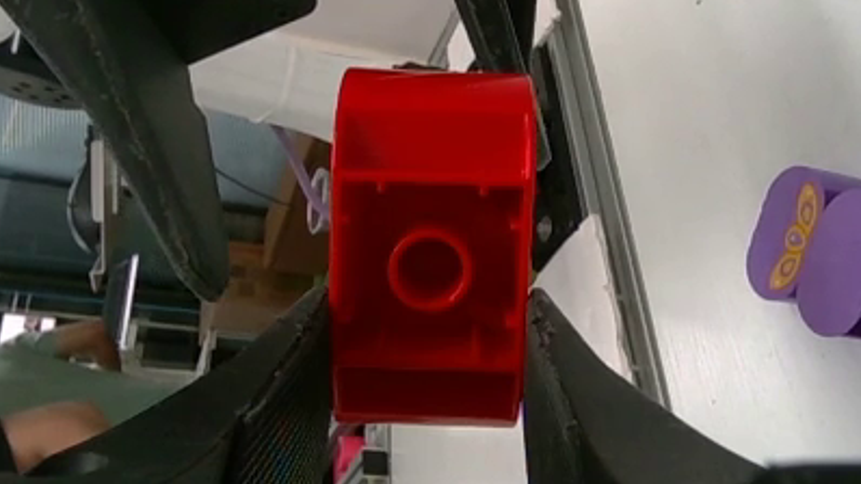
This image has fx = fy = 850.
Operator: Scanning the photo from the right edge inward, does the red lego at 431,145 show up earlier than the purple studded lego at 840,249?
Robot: no
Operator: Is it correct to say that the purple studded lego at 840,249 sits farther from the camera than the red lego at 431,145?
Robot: yes
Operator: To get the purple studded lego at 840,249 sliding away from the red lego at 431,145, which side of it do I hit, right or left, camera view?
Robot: left
